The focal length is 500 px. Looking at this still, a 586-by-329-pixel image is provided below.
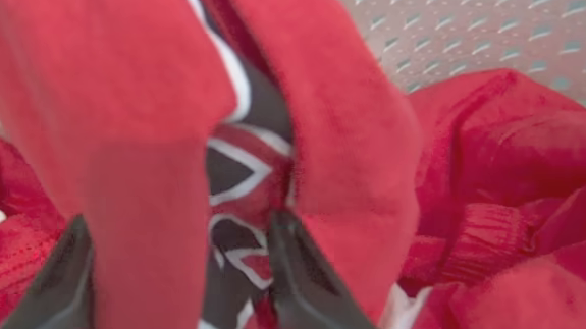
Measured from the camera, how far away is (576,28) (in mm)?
173

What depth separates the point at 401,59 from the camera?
188mm

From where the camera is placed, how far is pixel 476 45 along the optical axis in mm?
186

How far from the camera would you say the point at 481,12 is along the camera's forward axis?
17.1cm

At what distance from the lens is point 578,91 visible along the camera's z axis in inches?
7.62
